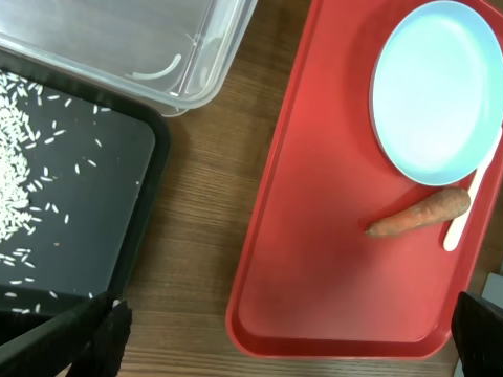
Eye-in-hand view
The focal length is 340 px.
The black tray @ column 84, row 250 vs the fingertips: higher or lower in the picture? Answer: higher
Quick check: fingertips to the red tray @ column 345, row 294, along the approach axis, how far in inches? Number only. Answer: 8.1
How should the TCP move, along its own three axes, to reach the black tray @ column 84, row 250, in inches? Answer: left by 6.2, then down by 3.3, then forward by 5.5
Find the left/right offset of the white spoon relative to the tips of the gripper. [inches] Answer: right by 7.6
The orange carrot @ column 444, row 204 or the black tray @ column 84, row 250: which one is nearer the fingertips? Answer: black tray
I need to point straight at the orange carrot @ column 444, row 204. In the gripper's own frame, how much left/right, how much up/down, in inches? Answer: right by 6.4, then down by 3.9
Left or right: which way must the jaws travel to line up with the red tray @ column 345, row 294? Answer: right
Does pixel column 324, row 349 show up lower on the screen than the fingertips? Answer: yes
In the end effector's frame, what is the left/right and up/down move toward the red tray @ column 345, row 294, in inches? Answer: right by 2.3, then down by 7.4
